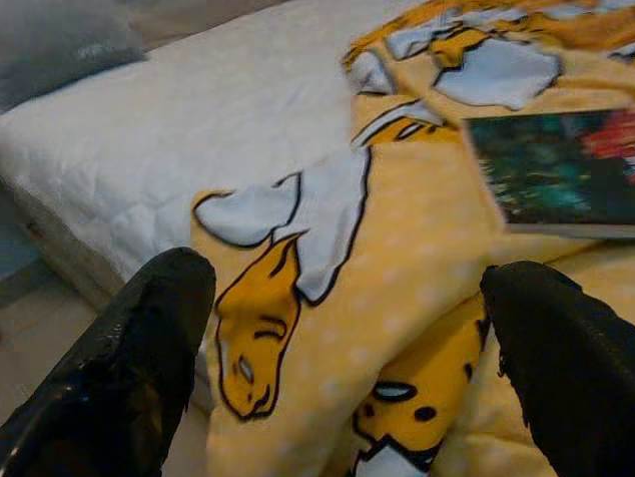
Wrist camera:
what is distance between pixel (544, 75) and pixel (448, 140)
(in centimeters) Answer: 12.8
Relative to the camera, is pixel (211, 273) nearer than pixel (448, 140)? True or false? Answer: true
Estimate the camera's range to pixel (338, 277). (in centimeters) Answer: 23.6
